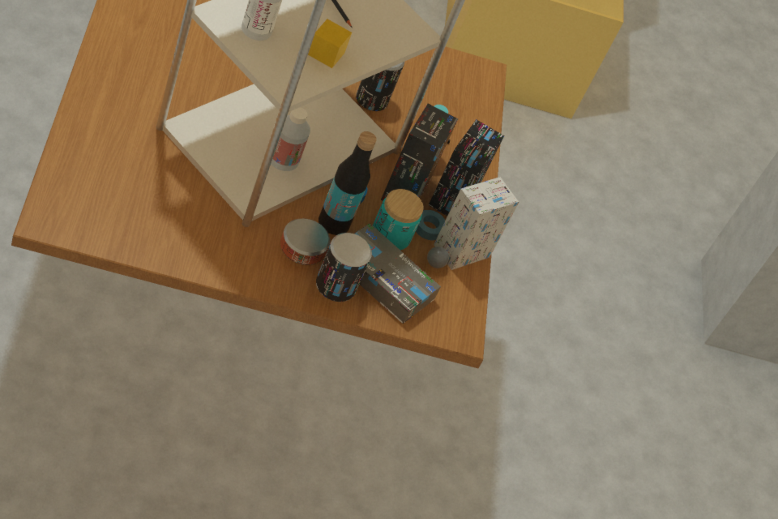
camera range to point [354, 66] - 2.65 m
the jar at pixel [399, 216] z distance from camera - 2.75 m
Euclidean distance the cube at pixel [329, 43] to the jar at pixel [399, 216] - 0.35 m
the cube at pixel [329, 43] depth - 2.60 m
